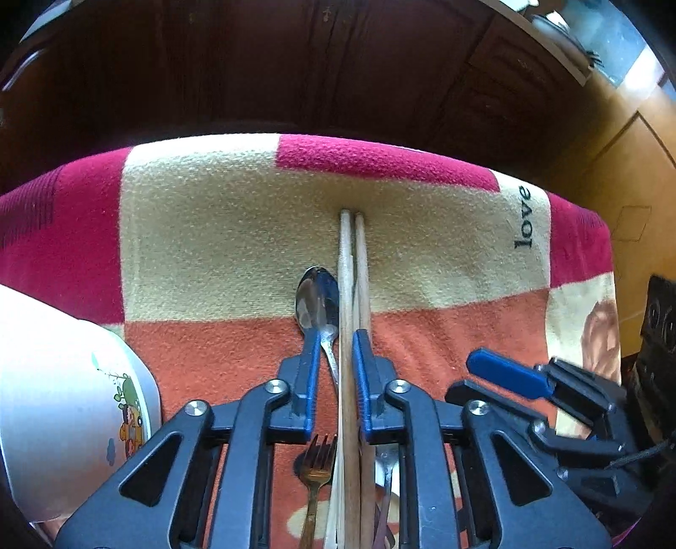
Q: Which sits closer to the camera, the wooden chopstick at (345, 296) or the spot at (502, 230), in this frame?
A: wooden chopstick at (345, 296)
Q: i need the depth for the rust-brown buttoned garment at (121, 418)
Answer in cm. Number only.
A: rust-brown buttoned garment not found
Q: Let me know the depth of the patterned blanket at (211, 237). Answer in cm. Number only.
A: 12.9
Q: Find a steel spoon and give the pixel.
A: (317, 300)
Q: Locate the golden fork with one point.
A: (314, 473)
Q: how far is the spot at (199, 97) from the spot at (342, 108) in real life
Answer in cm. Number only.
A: 46.4
